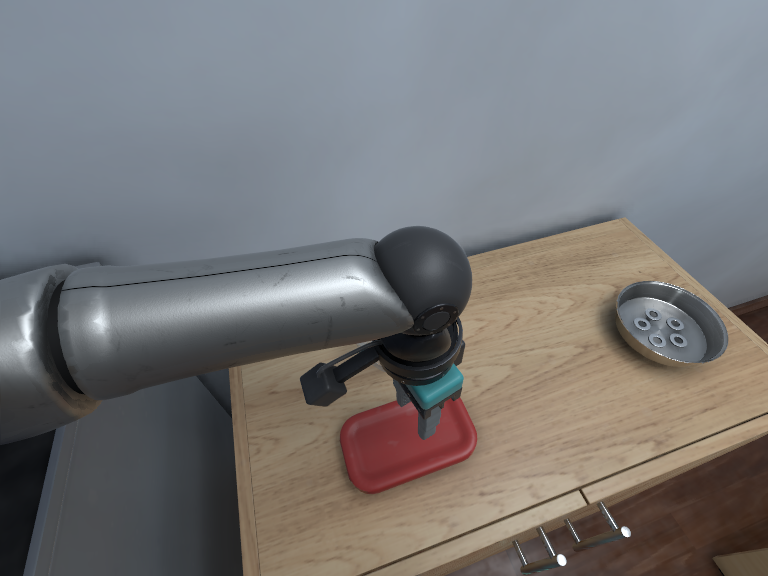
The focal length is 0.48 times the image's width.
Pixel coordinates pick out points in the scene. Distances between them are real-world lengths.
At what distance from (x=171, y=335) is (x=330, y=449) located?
374 millimetres

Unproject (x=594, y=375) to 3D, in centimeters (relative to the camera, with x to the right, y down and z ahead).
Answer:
(30.9, 12.9, 56.3)

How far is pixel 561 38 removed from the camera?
481 mm

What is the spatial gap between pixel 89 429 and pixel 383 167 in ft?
1.498

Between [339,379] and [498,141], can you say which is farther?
[498,141]

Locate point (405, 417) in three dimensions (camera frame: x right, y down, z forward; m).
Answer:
(0.028, 0.172, 0.508)

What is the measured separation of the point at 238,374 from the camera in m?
0.571

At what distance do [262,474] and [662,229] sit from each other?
99.2 centimetres

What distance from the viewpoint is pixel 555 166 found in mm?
644

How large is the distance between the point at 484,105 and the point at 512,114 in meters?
0.052

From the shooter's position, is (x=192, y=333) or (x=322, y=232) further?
(x=322, y=232)

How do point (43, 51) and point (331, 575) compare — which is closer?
point (43, 51)

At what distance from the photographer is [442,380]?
11.76 inches

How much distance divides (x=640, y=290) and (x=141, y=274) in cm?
69.8

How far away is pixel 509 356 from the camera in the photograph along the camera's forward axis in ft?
1.919

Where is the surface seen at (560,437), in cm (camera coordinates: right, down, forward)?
(23.3, 19.8, 50.7)

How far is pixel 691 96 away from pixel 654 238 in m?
0.393

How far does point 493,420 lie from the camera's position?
522 mm

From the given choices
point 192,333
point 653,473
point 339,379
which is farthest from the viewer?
point 653,473

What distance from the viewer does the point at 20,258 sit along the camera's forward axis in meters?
0.473

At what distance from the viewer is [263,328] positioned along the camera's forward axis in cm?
19.3

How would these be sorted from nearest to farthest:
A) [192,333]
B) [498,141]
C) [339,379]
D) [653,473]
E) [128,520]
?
[192,333] → [339,379] → [128,520] → [653,473] → [498,141]

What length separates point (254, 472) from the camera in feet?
1.588
